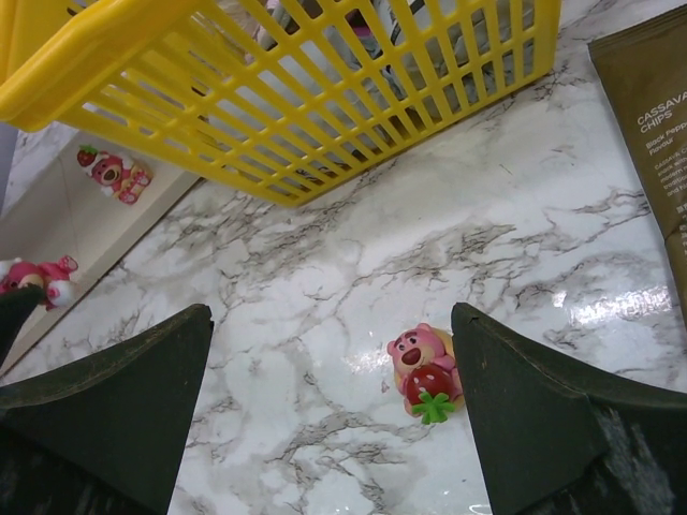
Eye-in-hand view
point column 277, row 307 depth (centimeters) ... 39.3
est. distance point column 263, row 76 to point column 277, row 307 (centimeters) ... 20.8
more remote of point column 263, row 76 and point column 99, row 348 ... point column 99, row 348
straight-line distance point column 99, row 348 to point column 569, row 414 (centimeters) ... 55.6
